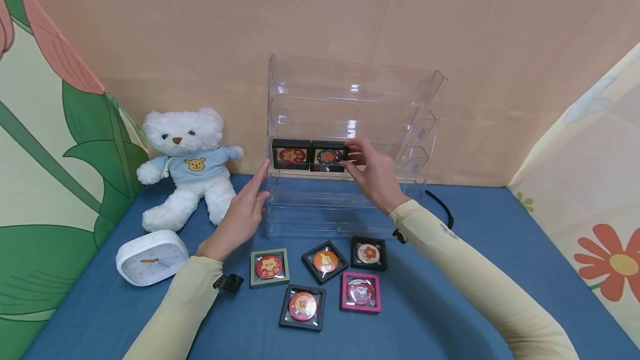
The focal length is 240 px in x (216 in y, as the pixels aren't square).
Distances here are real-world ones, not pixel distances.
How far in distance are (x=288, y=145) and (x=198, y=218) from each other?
281 mm

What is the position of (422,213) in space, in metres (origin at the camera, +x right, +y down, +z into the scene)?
(0.155, 0.058, 0.373)

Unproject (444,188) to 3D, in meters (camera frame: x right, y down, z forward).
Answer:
(0.357, 0.027, 0.702)

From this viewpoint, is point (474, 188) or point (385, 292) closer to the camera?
point (385, 292)

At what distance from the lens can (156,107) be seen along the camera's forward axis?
4.485ft

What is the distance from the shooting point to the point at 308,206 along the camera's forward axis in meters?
0.579

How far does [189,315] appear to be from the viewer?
12.49 inches

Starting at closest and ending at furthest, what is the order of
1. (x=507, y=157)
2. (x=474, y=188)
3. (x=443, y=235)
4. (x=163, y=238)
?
(x=443, y=235)
(x=163, y=238)
(x=507, y=157)
(x=474, y=188)

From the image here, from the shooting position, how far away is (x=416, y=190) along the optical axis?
0.652 meters

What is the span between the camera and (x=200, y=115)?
507 mm

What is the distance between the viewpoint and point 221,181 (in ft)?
1.781

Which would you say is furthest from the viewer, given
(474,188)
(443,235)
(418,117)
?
(474,188)

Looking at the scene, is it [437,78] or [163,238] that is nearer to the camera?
[163,238]

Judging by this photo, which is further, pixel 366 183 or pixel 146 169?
pixel 146 169

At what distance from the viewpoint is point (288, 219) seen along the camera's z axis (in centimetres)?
55.0

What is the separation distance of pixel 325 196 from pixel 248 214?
250 millimetres

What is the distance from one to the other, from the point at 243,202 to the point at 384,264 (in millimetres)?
315

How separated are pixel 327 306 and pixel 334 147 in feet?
1.057

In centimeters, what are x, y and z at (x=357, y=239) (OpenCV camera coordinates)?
(7.3, 14.6, 52.0)

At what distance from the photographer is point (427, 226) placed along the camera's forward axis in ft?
1.176

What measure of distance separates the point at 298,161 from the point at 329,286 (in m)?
0.276

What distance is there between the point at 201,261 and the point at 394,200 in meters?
0.308

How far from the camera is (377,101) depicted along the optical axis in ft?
1.640
